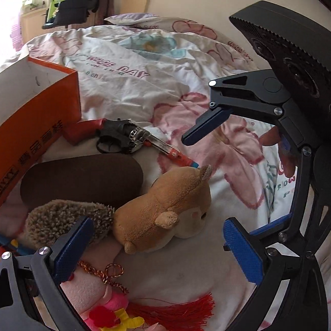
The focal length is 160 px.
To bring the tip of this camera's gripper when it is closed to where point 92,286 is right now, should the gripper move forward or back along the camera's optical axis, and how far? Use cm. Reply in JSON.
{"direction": "back", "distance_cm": 3.6}

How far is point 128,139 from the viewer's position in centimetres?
20.7

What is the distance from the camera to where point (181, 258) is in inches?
5.91

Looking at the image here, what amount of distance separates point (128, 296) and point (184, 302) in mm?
62

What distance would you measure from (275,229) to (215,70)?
46.8 centimetres

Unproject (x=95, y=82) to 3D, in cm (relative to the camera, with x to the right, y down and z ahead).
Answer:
(-14.0, -17.1, 26.5)

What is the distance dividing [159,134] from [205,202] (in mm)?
137

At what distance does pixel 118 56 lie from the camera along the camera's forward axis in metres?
0.34

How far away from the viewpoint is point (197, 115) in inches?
10.98

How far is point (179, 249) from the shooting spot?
155mm

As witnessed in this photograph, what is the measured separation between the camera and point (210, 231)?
17.4 cm

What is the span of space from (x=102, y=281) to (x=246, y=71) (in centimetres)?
81.9

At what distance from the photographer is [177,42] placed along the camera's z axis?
0.46 metres

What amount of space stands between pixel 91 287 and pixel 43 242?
5.6 cm

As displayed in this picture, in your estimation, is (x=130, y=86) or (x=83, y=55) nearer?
(x=130, y=86)

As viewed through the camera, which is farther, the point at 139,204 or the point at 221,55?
the point at 221,55

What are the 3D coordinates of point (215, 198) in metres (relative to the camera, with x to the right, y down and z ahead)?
(0.066, 0.043, 0.198)

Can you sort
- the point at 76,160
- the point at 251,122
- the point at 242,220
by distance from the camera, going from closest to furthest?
the point at 76,160 → the point at 242,220 → the point at 251,122

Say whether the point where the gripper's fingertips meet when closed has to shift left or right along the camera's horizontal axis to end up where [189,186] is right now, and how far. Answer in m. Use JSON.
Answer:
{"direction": "right", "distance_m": 0.028}

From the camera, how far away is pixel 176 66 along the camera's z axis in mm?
359

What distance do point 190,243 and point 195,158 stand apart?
118 millimetres

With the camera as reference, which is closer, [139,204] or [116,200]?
[139,204]

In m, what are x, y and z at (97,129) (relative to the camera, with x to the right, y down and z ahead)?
(-0.097, -0.053, 0.207)

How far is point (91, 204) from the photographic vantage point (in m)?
0.13

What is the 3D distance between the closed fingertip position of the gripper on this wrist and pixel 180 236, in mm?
43

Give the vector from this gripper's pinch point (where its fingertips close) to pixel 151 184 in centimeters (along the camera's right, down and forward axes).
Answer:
(-1.0, -1.7, 6.8)

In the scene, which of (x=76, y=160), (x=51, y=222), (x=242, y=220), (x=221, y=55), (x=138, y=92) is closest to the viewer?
(x=51, y=222)
